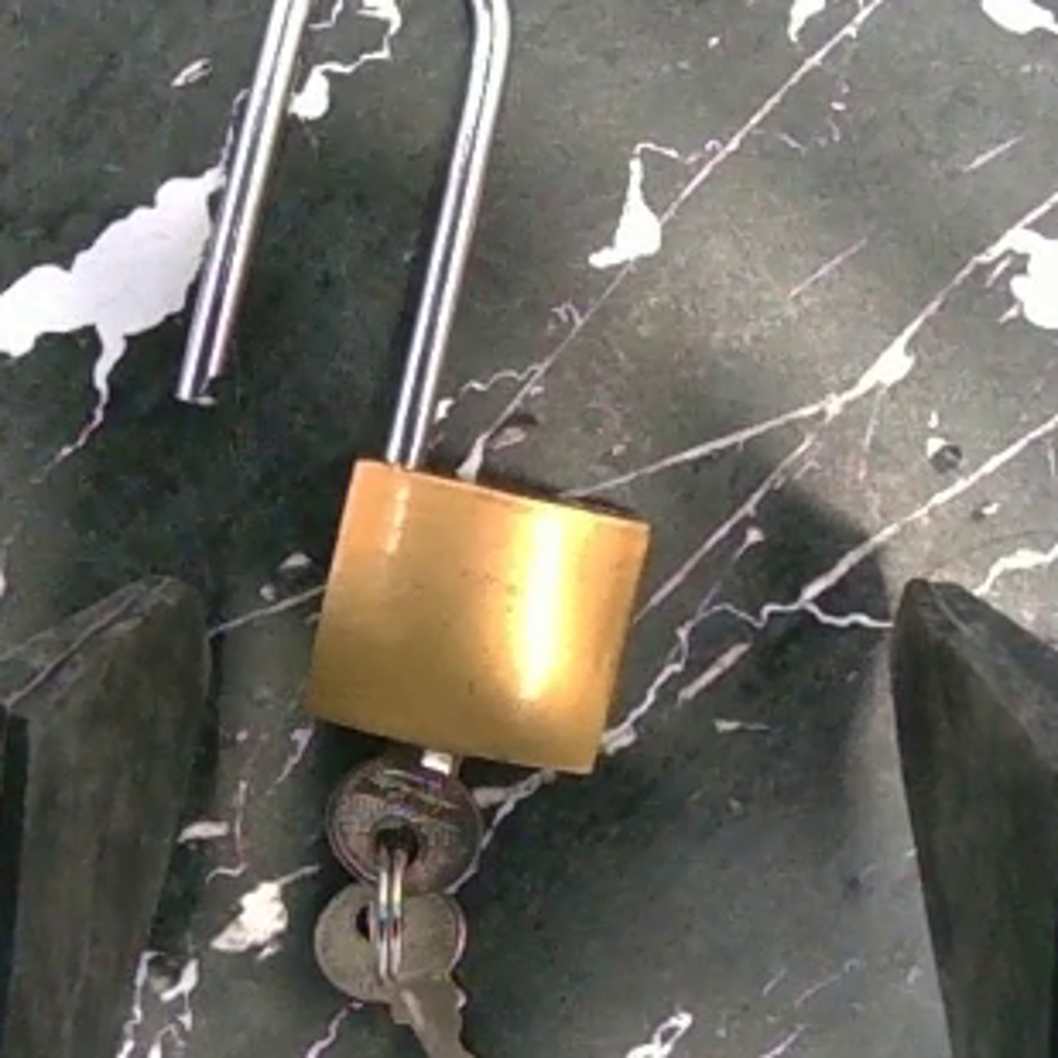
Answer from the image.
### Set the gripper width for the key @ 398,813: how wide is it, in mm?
~16 mm

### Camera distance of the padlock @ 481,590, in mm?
~143 mm

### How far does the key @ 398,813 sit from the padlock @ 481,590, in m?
~0.026 m

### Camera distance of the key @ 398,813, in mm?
~149 mm

